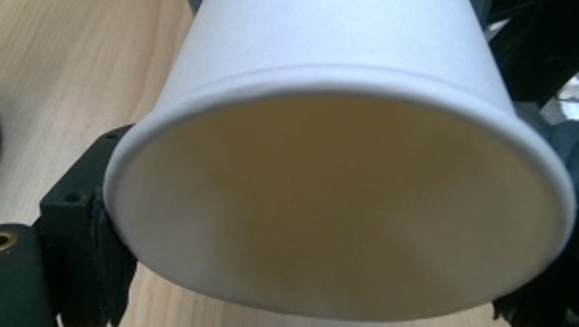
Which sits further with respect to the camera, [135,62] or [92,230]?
[135,62]

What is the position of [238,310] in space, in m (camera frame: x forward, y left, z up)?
(0.190, 0.023, -0.065)

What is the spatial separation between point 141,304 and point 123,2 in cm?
19.3

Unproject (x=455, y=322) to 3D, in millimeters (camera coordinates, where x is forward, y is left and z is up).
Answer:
(225, -82, -79)

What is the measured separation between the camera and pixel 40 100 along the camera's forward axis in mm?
210

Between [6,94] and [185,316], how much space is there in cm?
14.4

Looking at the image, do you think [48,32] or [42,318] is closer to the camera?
[42,318]

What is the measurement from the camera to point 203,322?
18.2cm

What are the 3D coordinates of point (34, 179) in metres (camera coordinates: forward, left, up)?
(0.188, 0.118, -0.007)

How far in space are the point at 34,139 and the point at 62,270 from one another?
0.526 ft

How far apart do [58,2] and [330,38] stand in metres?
0.261

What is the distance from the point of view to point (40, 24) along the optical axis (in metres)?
0.235

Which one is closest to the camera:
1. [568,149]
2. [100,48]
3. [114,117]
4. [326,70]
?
[326,70]

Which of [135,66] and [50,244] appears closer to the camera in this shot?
[50,244]

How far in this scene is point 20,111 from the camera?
0.202 m

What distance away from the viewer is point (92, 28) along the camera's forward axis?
247 mm

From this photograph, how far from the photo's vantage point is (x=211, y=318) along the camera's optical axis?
0.184 metres

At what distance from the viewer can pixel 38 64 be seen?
0.221 metres

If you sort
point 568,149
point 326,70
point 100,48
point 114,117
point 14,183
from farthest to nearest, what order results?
point 568,149 → point 100,48 → point 114,117 → point 14,183 → point 326,70

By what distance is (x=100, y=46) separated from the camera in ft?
0.793

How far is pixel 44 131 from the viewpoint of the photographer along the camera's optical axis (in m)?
0.202

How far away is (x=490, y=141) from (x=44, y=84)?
22.8 cm
